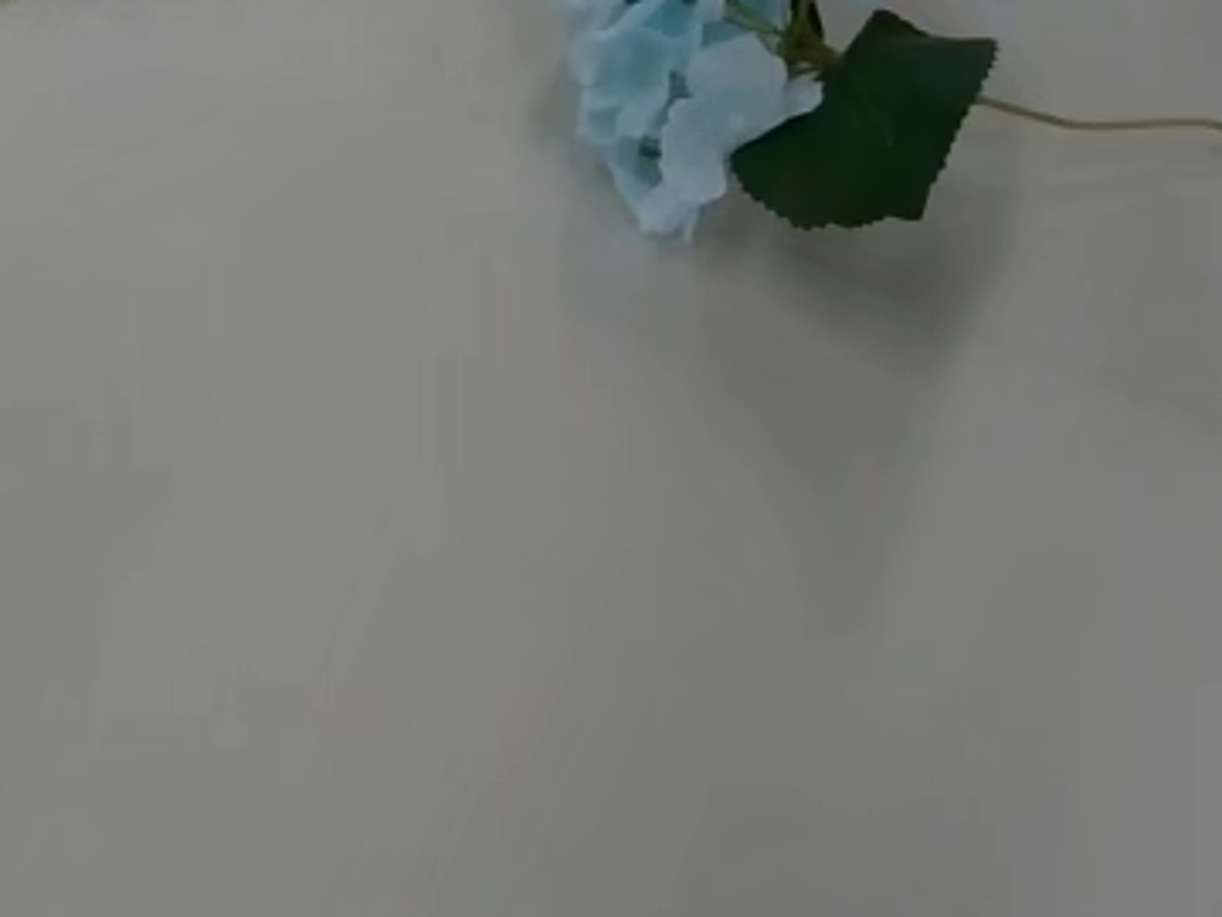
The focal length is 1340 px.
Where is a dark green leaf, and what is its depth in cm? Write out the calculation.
Pixel: (894, 106)
Edge pixels: (789, 223), (972, 41)
Size in pixels = √((972 − 789)² + (223 − 41)²) = 258 px
True size ≈ 7.6 cm
Distance from the camera = focal length × true size / size in pixels = 1340 × 7.6 / 258 = 39.5 cm
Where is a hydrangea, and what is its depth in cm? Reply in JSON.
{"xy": [690, 8], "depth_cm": 43.4}
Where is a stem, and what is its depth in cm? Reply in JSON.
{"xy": [1030, 113], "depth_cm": 52.0}
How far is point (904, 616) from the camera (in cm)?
41.6
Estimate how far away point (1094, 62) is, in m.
0.537
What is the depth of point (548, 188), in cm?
47.4
